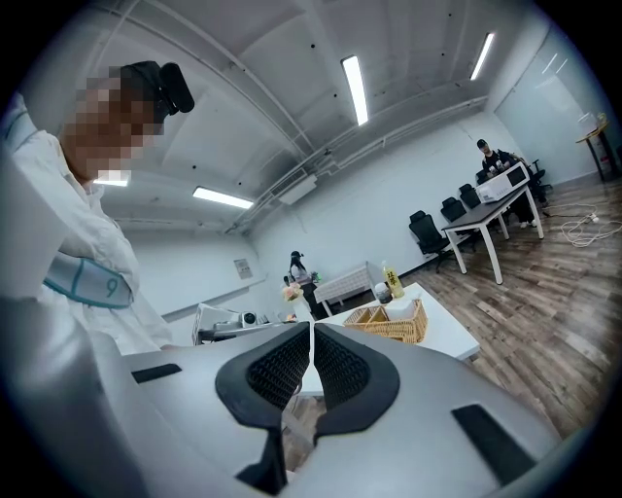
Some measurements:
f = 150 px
> So how far away from us is the basket at (395, 322) in this picture (m)? Answer in JSON.
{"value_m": 0.37}
> How far is it from point (316, 166) over to the basket at (395, 322) (m)? Answer in JSON.
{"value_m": 3.11}
> What's the as-the-crow-flies distance from point (346, 296) to point (422, 280) (m)? Answer in JSON.
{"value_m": 1.65}
> How far into the scene is point (346, 296), counting from the camera (m)? Answer in JSON.
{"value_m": 3.28}
> How far does point (381, 236) lie from the point of view of this shot (m)? Answer in JSON.
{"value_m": 2.94}
